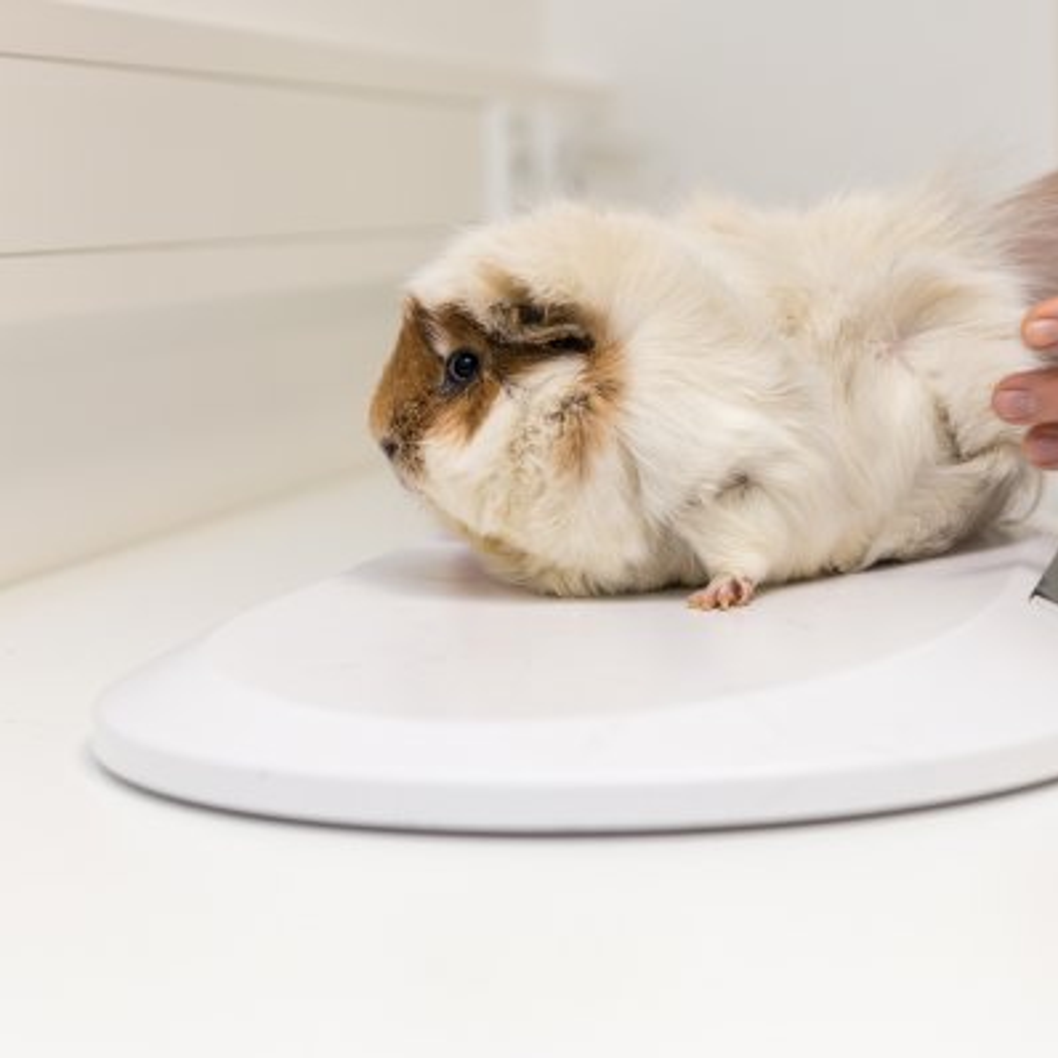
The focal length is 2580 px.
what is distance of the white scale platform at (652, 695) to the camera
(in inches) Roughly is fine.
It's roughly 35 inches from the lens.

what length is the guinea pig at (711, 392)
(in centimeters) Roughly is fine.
About 26 centimeters.

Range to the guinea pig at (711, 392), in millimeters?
Depth: 994 millimeters.

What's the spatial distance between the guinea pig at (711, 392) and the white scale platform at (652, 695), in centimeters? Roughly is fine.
Straight line: 16 centimeters.

